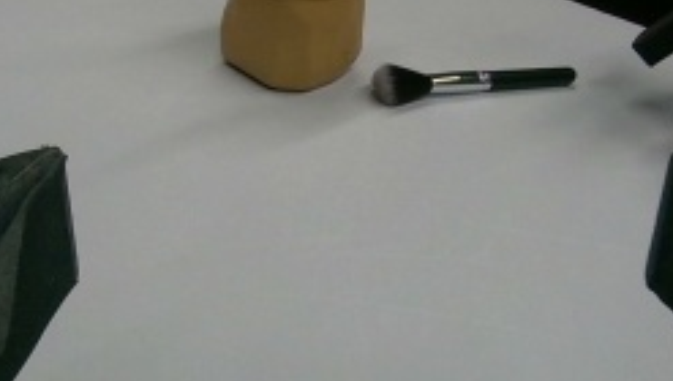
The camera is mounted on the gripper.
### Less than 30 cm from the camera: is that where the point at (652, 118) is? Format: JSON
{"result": false}

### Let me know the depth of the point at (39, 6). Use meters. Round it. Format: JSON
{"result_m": 0.36}

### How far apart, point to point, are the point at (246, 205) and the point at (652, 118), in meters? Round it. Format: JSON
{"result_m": 0.28}

